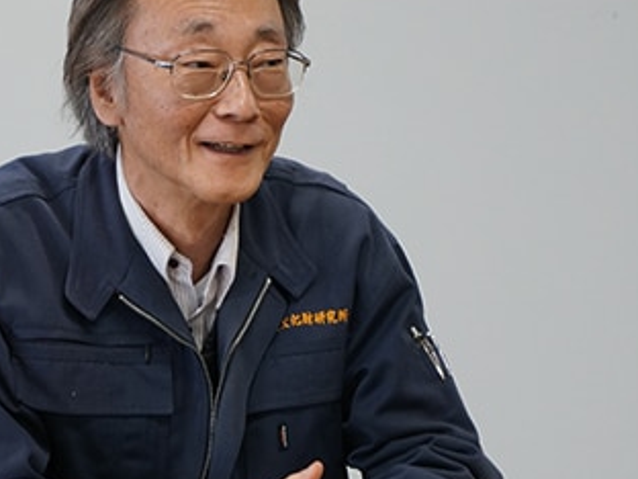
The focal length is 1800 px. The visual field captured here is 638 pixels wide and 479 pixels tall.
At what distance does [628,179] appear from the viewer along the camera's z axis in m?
3.94

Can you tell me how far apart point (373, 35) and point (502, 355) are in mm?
749

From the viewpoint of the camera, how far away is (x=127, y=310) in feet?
6.98

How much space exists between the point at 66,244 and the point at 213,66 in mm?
277

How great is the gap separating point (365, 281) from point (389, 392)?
0.15 m

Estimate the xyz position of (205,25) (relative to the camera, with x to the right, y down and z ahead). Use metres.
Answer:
(-0.13, -0.25, 2.13)

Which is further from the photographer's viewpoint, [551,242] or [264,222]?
[551,242]

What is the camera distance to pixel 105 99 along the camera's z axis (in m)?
2.25

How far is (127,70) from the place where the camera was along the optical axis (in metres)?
2.18

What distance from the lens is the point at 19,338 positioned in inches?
82.1

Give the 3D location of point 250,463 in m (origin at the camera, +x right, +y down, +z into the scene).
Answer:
(-0.08, 0.27, 2.19)

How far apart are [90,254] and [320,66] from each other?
5.53ft

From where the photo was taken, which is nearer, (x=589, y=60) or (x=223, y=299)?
(x=223, y=299)

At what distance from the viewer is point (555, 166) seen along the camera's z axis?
3.91m

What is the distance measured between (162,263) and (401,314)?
312 millimetres

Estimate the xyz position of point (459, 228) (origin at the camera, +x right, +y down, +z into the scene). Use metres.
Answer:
(0.30, -0.02, 3.88)

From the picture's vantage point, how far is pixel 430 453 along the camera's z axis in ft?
7.07

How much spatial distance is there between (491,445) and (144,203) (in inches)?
75.4

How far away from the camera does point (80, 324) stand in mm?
2116

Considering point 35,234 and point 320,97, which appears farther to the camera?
point 320,97

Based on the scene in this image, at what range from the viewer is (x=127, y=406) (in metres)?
2.12
